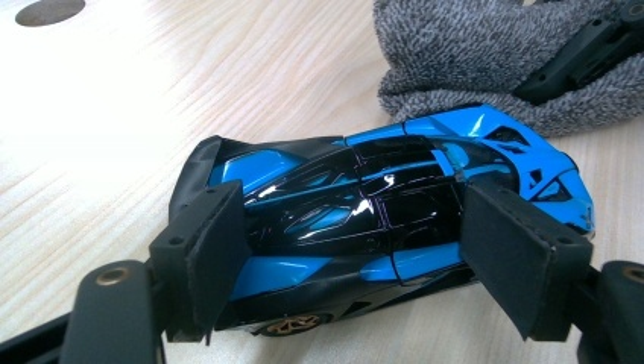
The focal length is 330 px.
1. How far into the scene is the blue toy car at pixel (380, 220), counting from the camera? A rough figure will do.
90 mm.
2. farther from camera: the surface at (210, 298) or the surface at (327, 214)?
The surface at (327, 214) lies farther out.
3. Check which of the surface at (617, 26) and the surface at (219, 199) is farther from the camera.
The farther one is the surface at (617, 26).
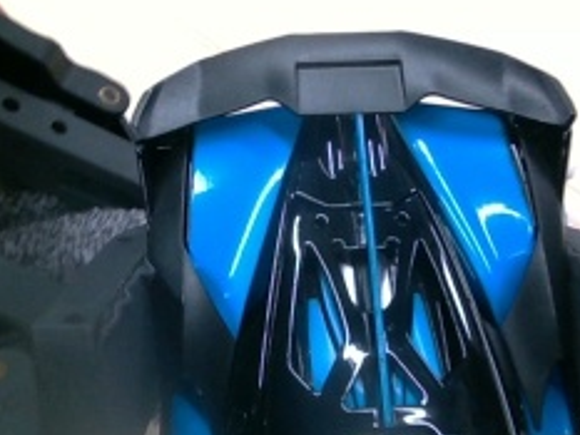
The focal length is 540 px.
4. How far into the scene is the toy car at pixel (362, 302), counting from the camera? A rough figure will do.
74 mm.
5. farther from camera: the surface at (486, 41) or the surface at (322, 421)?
The surface at (486, 41) lies farther out.
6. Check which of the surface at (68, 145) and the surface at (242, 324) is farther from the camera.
The farther one is the surface at (68, 145).
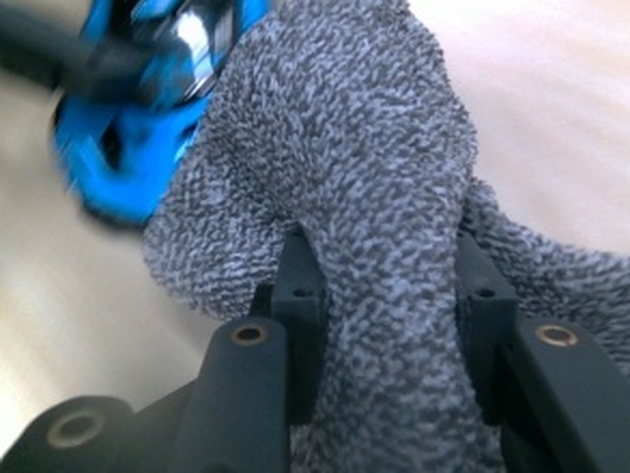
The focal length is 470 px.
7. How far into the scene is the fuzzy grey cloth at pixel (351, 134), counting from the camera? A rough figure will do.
78 mm.
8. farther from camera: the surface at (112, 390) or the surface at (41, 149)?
The surface at (41, 149) lies farther out.
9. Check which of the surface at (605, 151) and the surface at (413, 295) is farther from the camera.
The farther one is the surface at (605, 151).
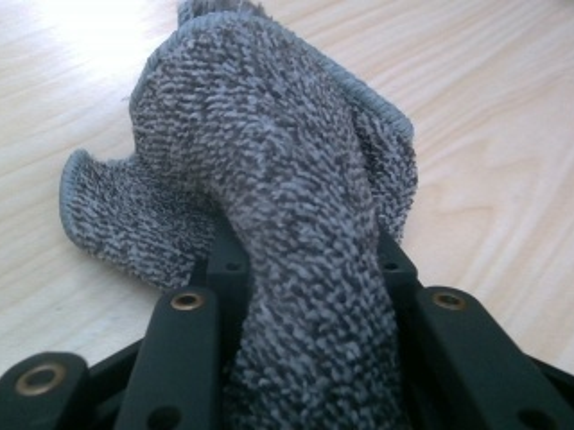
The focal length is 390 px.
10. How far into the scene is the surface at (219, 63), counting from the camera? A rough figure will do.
87 mm.
